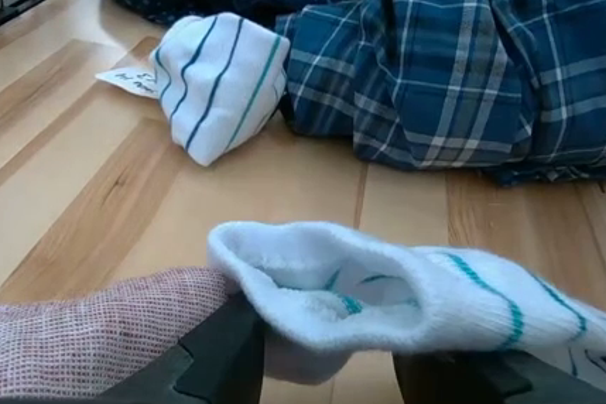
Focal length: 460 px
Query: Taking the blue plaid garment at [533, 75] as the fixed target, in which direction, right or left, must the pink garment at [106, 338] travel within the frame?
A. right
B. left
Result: A. right
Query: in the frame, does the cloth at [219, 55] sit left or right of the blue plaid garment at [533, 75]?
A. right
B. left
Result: B. left
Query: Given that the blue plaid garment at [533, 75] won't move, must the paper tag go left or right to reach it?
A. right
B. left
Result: A. right
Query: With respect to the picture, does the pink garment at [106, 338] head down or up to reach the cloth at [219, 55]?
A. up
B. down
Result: A. up
